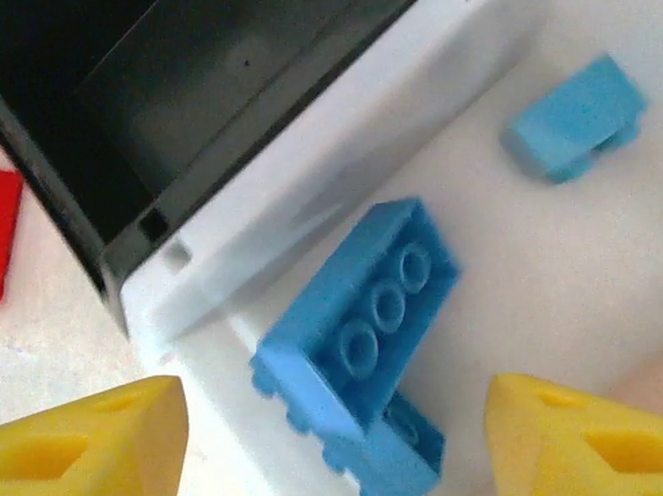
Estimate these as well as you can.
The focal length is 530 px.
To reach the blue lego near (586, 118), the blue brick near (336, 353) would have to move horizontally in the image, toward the right.
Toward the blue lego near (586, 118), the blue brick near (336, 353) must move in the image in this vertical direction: up.
